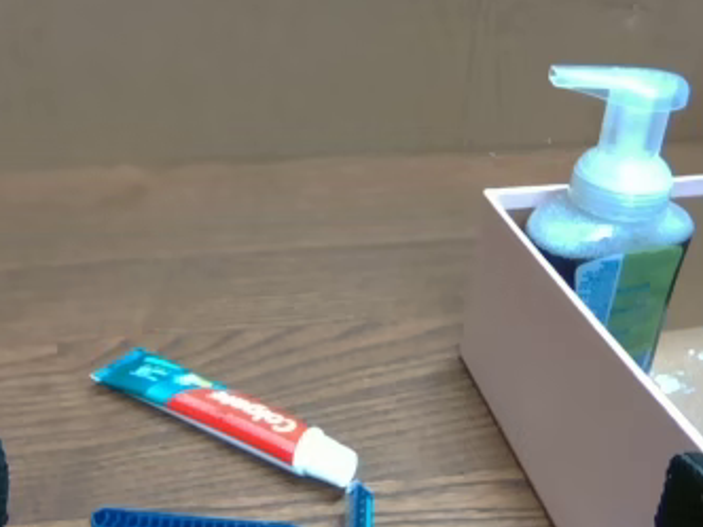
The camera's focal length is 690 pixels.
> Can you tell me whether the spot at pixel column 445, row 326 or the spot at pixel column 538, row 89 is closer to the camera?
The spot at pixel column 445, row 326
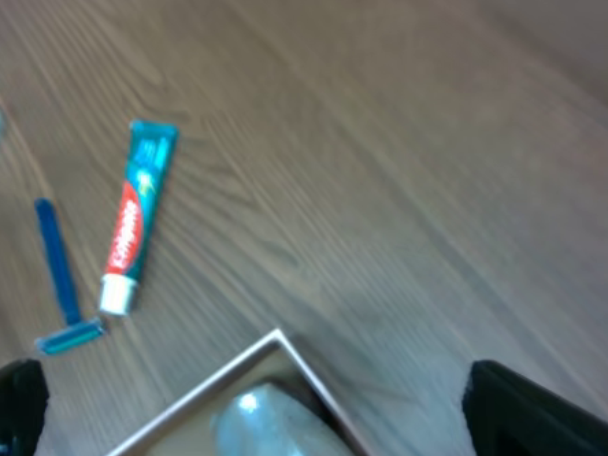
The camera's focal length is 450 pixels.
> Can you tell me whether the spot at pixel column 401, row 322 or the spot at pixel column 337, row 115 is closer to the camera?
The spot at pixel column 401, row 322
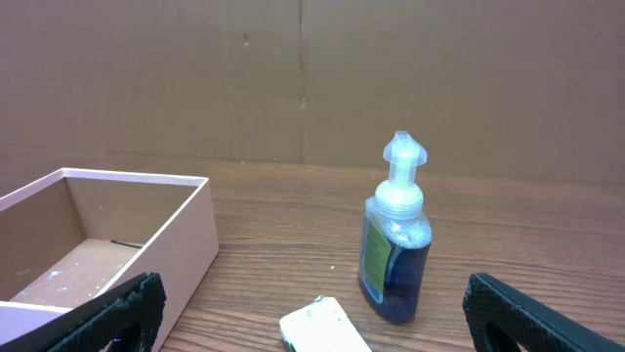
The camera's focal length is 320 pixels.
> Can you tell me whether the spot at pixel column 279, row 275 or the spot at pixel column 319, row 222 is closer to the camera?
The spot at pixel column 279, row 275
